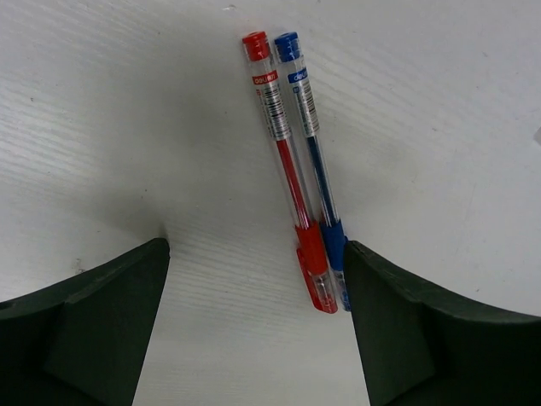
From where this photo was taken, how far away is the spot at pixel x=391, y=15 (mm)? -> 123 mm or so.
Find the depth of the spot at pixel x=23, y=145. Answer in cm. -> The depth is 11.4 cm.
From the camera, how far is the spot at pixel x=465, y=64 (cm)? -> It's roughly 14.0 cm from the lens.
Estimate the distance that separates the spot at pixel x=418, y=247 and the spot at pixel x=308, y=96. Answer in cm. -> Roughly 11.6 cm in a straight line.
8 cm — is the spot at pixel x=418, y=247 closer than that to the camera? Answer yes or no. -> no
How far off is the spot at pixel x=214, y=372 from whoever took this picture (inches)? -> That's 8.0 in.
